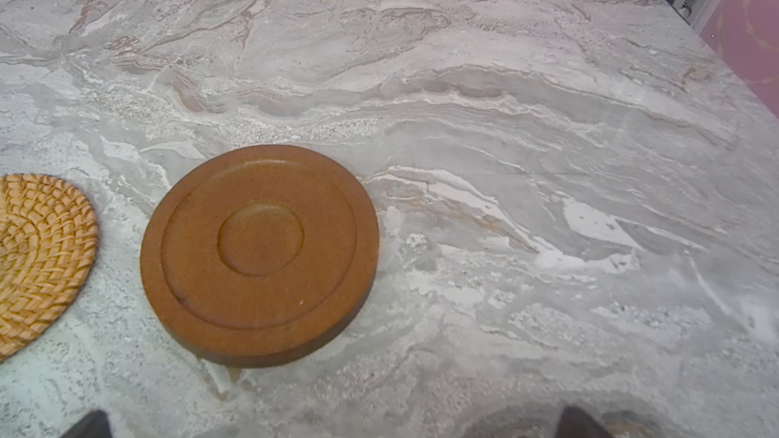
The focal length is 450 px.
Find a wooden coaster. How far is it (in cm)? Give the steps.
Position in the image: (261, 253)
Opposite edges: (141, 256), (377, 256)
Span in the image = 377 − 141 = 236 px
Physical span ≈ 10.7 cm
Depth = focal length × physical span ÷ span in the image = 450 × 10.7 ÷ 236 = 20.4 cm
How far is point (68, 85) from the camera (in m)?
0.30
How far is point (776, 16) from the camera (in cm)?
34.0
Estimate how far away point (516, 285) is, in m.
0.20
